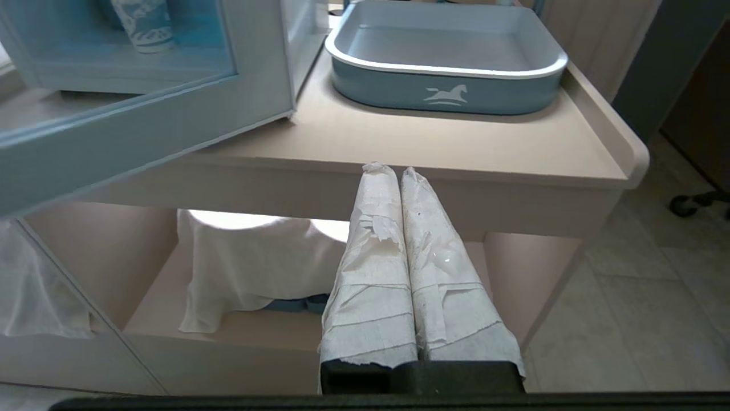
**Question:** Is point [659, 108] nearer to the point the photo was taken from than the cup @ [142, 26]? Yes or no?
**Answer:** No.

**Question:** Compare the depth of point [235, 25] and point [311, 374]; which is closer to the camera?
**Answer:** point [235, 25]

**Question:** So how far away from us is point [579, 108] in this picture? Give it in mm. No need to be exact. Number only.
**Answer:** 513

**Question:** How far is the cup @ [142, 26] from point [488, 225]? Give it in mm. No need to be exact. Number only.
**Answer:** 518

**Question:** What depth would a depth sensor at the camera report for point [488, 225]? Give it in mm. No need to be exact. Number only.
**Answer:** 474

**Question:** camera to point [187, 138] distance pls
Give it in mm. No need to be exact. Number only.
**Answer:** 396

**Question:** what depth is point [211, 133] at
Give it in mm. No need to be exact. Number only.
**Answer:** 412

